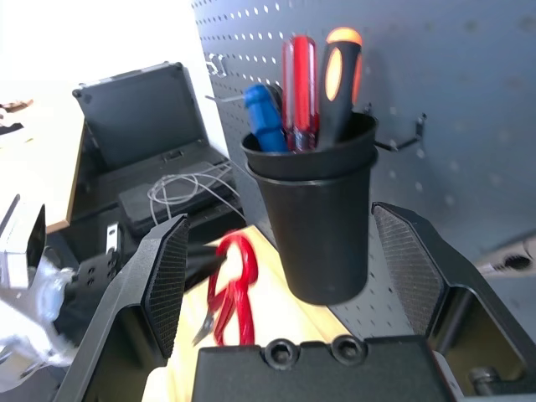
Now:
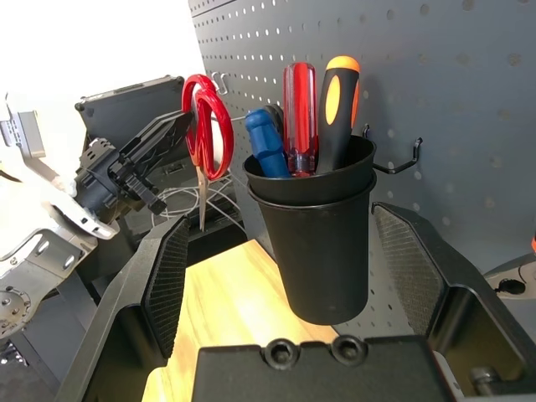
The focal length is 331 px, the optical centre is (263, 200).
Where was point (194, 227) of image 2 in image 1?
[194, 214]
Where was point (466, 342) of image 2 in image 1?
on the gripper
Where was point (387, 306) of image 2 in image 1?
[387, 289]
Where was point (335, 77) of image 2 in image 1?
[336, 51]
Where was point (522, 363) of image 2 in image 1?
on the gripper
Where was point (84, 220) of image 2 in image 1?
moved
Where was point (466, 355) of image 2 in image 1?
on the gripper
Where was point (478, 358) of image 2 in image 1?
on the gripper
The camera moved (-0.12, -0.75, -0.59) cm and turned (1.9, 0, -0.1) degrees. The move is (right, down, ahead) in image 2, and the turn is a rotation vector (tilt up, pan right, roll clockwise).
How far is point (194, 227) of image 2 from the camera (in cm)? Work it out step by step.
In image 1: (194, 214)
Lens distortion: small
Corrected for the turn = (194, 214) rotated by (-1.9, 0, 0.1) degrees = (194, 225)
Shift in y = 225 − 227 = -2 px, too small to triangulate
Estimated depth ≈ 95.5 cm
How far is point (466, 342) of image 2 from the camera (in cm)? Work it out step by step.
In image 1: it moves with the camera, so can't triangulate
Estimated depth ≈ 8.1 cm
